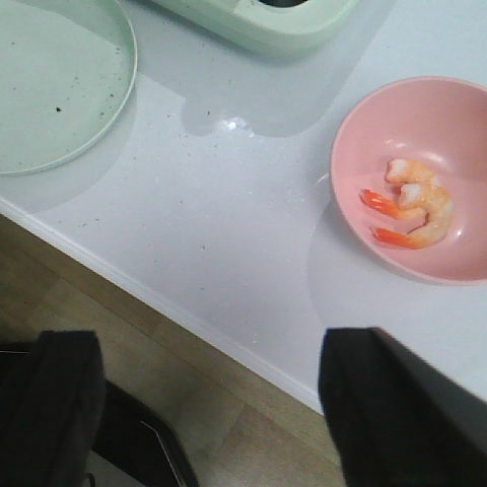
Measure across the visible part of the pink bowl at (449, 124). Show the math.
True size ≈ 12.7 cm
Edge pixels: (429, 77), (429, 279)
Size in the image = 279 − 77 = 202 px
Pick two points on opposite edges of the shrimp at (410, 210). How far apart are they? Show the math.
True size ≈ 6.2 cm
Edge pixels: (393, 160), (422, 246)
Size in the image = √((422 − 393)² + (246 − 160)²) = 91 px
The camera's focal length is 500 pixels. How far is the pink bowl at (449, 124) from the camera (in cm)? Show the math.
Depth = focal length × true size ÷ size in the image = 500 × 12.7 ÷ 202 = 31.4 cm
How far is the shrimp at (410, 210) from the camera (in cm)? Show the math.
Depth = focal length × true size ÷ size in the image = 500 × 6.2 ÷ 91 = 34.1 cm
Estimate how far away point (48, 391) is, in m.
0.096
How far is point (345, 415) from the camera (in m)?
0.097
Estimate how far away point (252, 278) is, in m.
0.340
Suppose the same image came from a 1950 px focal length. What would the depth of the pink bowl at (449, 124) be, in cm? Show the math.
Depth = focal length × true size ÷ size in the image = 1950 × 12.7 ÷ 202 = 122.6 cm
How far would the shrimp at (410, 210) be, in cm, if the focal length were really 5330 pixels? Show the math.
Depth = focal length × true size ÷ size in the image = 5330 × 6.2 ÷ 91 = 363.1 cm
